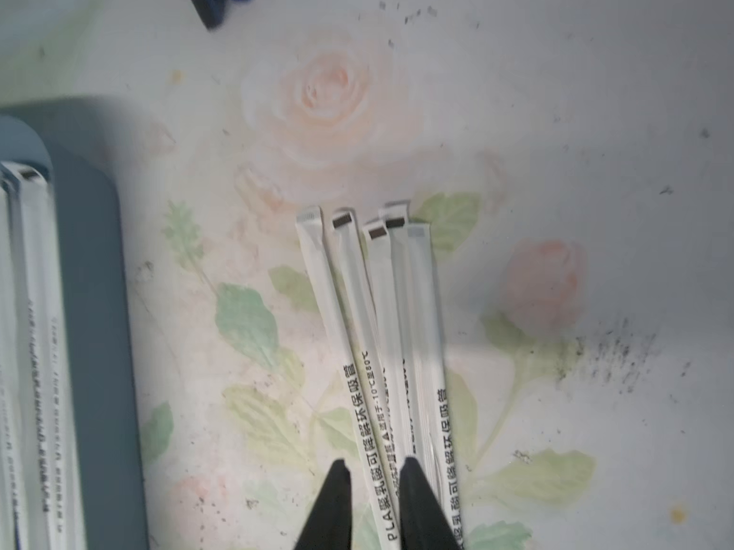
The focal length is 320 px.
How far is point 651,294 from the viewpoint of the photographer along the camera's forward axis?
165 mm

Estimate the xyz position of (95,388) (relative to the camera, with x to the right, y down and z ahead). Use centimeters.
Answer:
(-13.5, 5.3, 15.6)

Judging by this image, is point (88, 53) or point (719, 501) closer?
point (719, 501)

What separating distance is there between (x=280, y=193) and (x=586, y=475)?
0.21 metres

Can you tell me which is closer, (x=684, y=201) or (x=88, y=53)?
(x=684, y=201)

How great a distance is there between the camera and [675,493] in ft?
0.52

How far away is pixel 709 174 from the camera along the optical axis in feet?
0.54

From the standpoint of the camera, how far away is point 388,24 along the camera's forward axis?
17.9cm

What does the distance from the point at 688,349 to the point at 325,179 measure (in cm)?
20.5

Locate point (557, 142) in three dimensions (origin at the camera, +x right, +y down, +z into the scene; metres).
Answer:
(0.099, -0.064, 0.171)

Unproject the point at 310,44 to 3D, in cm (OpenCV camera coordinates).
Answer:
(-3.2, -11.9, 18.2)

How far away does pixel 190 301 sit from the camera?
0.18 meters

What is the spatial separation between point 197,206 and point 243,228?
1.18 inches

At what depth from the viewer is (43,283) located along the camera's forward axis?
0.18m

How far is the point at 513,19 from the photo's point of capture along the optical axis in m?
0.17

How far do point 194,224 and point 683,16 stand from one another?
27.7 centimetres

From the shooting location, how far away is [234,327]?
0.590ft

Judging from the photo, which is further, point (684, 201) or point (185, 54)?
point (185, 54)

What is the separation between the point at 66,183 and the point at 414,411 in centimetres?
20.1

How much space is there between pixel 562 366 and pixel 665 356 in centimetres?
5.1

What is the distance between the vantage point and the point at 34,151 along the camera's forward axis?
0.17 m
